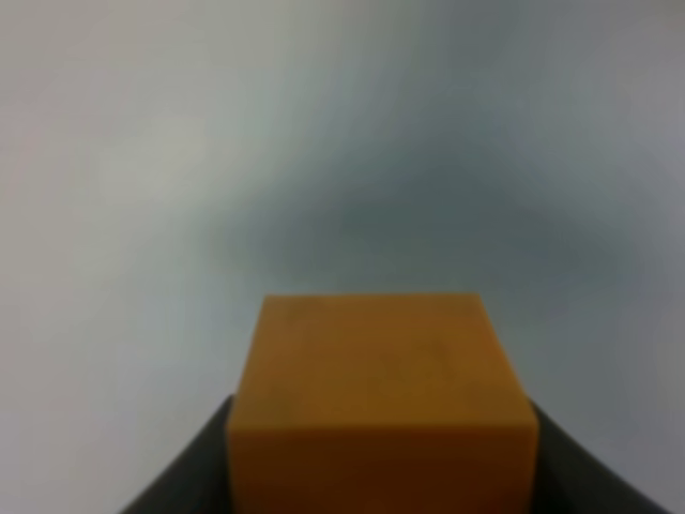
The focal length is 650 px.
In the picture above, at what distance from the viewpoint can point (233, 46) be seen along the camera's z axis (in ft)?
0.690

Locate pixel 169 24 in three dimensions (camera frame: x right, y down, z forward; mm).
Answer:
(-55, -74, 208)

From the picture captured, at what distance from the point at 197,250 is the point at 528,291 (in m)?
0.117

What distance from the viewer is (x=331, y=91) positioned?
21.5 cm

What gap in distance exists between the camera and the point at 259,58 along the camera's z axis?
211 mm

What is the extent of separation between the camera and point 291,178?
22.1 cm

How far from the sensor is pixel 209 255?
0.226 metres

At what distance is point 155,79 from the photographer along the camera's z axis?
211mm

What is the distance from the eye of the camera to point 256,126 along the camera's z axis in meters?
0.217

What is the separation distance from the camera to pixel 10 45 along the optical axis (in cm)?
20.7

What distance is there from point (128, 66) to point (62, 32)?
0.022 meters

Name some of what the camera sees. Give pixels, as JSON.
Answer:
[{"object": "orange cube", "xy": [380, 401]}]

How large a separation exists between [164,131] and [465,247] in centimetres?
10.9

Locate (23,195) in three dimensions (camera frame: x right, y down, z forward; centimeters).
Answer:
(-10.7, -2.1, 21.9)

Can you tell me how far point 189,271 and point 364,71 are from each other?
0.295 ft
